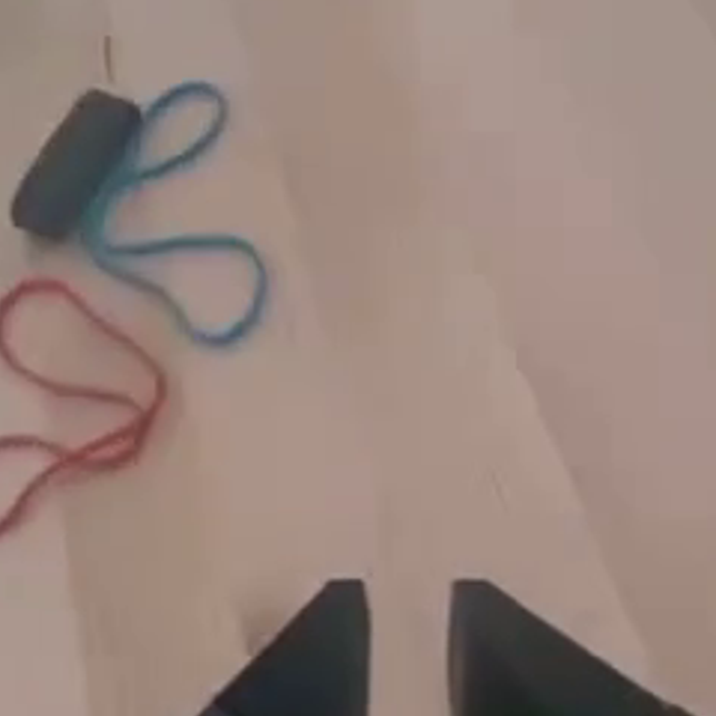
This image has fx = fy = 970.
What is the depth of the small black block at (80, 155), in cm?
34.8
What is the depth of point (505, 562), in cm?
24.5
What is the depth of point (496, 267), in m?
0.28
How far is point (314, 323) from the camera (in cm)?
29.3
